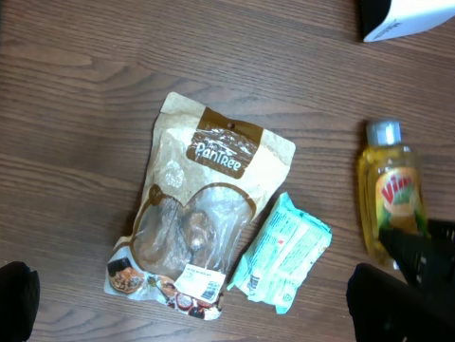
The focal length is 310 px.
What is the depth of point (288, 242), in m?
0.338
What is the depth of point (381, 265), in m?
0.373
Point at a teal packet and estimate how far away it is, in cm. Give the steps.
Location: (289, 245)
Opposite edges: (255, 300), (308, 214)
Size in pixels = sqrt((308 - 255)^2 + (300 - 214)^2) = 101 px
Physical size: about 11.6 cm
Depth = focal length * physical size / size in pixels = 310 * 11.6 / 101 = 35.6 cm
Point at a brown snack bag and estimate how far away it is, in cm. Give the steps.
Location: (220, 160)
Opposite edges: (159, 301), (232, 120)
Size in pixels = sqrt((232 - 159)^2 + (301 - 120)^2) = 195 px
Physical size: about 21.5 cm
Depth = focal length * physical size / size in pixels = 310 * 21.5 / 195 = 34.2 cm
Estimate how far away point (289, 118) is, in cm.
35.5
